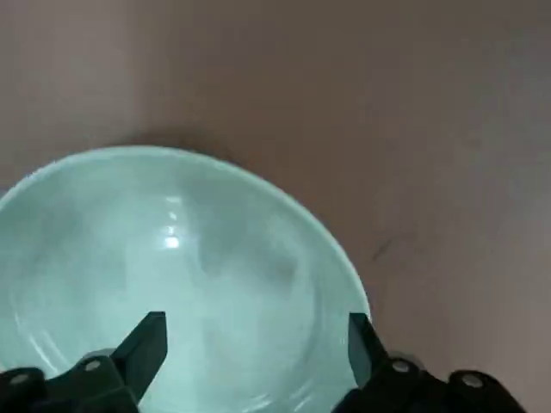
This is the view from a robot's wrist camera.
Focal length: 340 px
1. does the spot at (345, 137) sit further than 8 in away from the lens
No
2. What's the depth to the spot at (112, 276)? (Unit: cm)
17.6 cm
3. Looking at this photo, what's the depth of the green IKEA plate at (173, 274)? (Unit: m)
0.177 m
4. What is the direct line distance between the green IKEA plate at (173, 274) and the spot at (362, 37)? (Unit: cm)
14.4 cm
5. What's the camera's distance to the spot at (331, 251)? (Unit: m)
0.155 m
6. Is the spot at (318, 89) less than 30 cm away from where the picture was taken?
Yes
